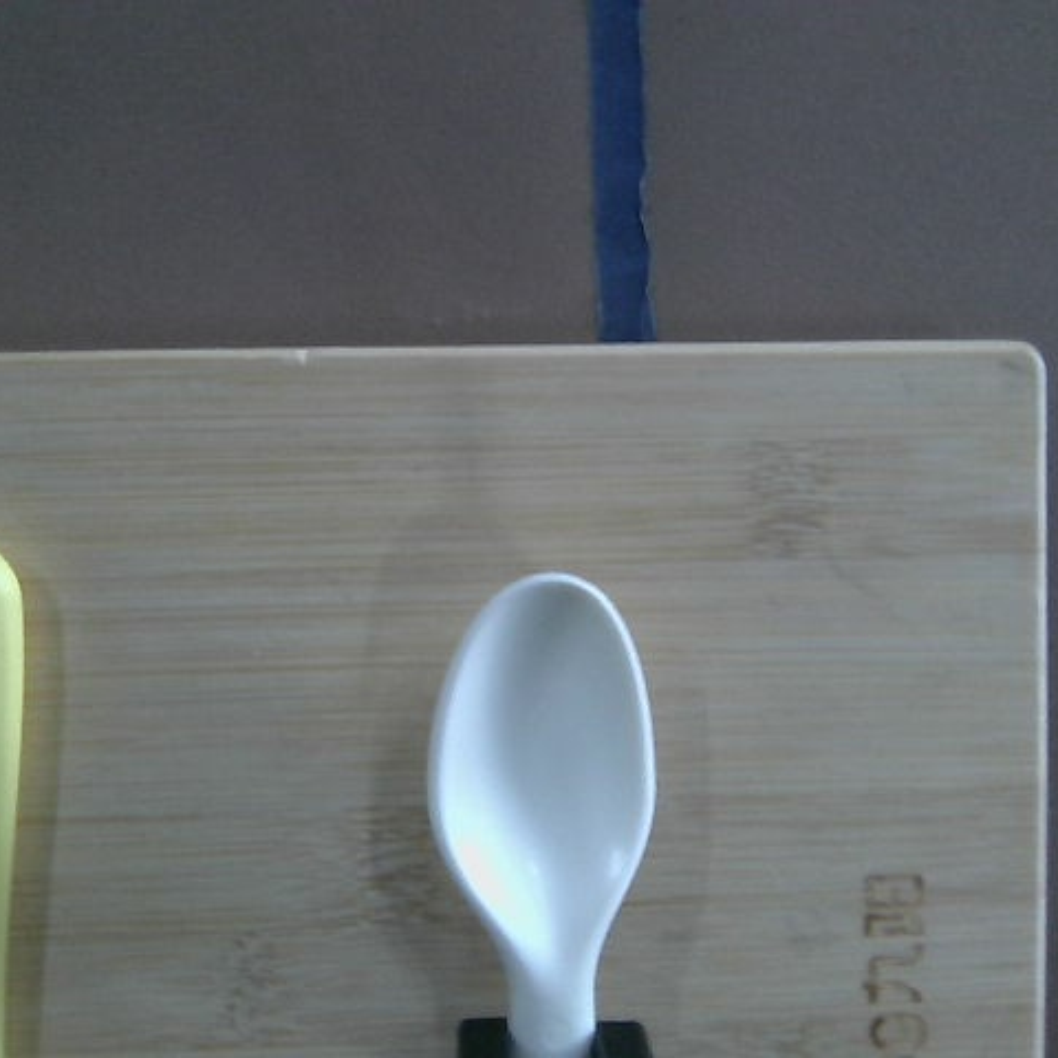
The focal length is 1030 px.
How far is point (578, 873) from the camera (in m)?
0.15
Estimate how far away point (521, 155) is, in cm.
17.7
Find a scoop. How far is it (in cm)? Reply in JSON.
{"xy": [541, 792], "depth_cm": 15.3}
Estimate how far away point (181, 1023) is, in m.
0.16
